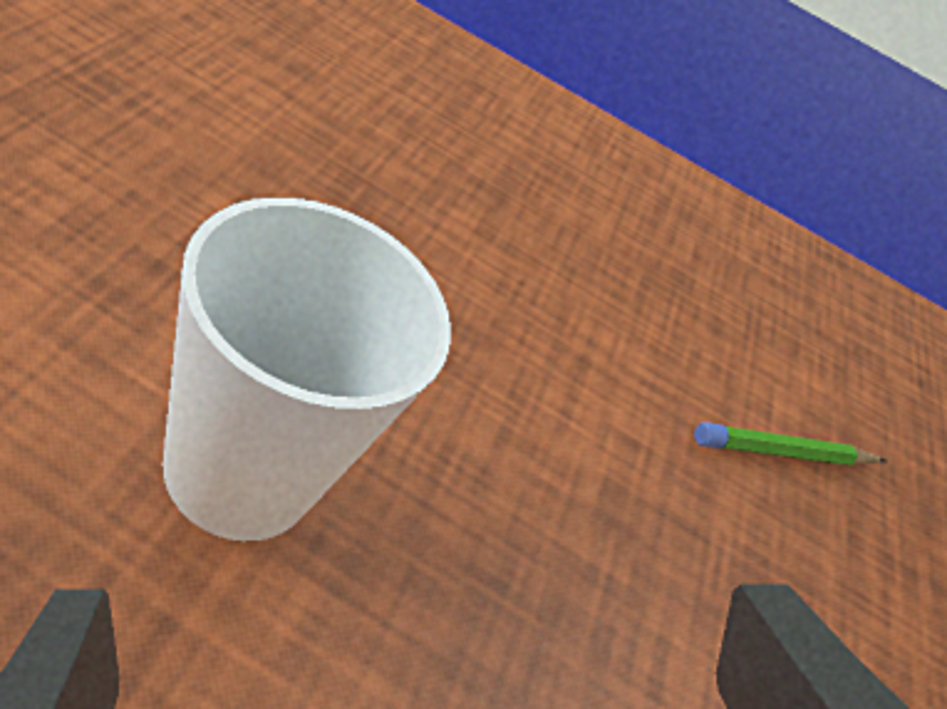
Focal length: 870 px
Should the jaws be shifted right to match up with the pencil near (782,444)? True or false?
True.
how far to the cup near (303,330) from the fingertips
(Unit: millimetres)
162 millimetres.
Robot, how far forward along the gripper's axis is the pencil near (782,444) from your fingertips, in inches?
9.0 inches.
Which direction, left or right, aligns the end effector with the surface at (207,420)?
Left.
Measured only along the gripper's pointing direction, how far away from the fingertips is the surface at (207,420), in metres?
0.105 metres.
